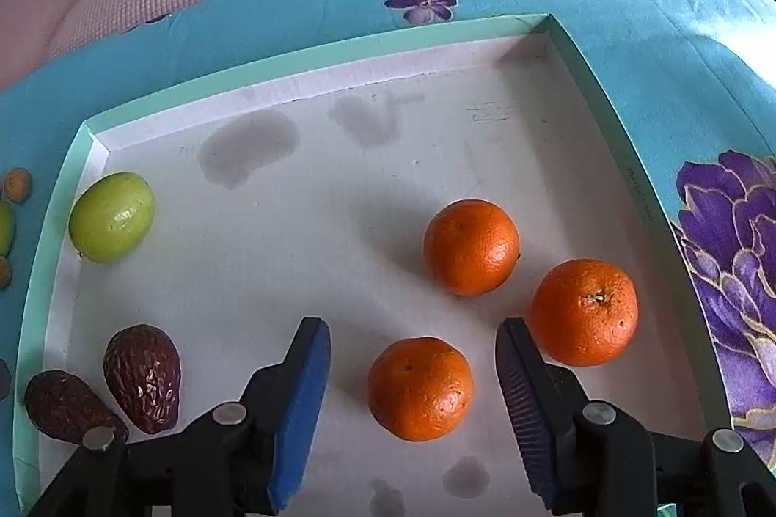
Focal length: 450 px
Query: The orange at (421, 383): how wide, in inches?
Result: 1.4
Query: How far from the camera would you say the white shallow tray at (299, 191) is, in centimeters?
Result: 21.3
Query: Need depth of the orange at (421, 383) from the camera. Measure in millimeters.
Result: 134
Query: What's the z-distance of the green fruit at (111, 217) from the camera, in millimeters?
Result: 182
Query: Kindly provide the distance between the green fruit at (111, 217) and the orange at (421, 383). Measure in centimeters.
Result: 16.2
